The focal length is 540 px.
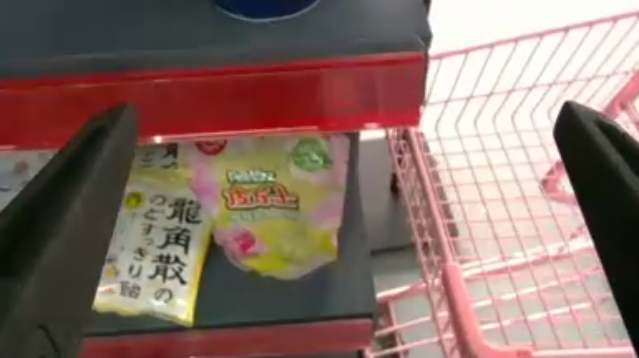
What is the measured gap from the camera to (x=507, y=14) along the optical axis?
5.966 feet

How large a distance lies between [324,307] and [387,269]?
0.57 meters

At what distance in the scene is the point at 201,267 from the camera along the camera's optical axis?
2.105 ft

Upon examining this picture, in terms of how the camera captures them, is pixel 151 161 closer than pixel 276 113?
No

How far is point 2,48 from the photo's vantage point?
265mm

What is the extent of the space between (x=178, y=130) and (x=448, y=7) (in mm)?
1742

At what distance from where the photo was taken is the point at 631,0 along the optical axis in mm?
1829

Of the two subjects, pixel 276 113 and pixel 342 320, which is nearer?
pixel 276 113

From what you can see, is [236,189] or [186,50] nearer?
[186,50]

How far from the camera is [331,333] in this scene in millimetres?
636

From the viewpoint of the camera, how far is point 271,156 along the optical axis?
1.724 feet

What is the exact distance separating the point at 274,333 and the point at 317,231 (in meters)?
0.14

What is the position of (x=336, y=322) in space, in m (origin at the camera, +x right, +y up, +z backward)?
(0.017, -0.161, -0.625)

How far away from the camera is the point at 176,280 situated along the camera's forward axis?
2.049 ft

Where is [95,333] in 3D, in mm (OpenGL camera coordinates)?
(-252, -173, -611)

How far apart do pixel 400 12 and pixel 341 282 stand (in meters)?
0.42

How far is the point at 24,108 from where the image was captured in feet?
0.86

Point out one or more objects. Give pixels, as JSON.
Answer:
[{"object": "pink wire cart", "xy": [490, 348]}]
